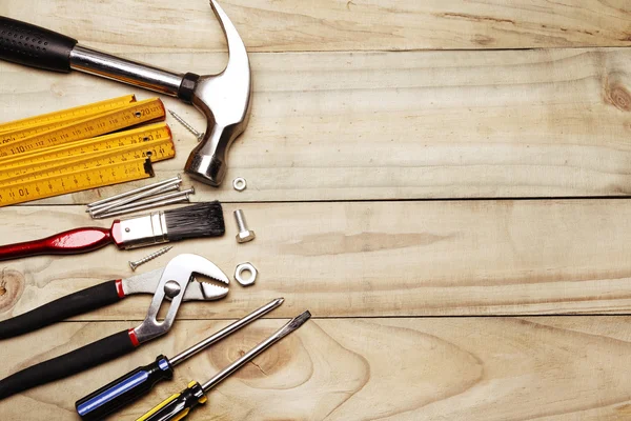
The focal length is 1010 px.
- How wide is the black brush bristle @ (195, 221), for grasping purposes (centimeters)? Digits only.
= 2.6
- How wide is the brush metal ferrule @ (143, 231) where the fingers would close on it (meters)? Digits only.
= 0.022
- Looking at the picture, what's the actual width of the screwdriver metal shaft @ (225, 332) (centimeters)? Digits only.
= 0.6
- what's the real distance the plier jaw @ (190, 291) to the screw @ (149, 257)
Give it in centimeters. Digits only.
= 4.5
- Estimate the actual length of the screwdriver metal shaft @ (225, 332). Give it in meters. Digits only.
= 0.099
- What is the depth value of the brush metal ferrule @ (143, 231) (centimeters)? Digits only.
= 77.8
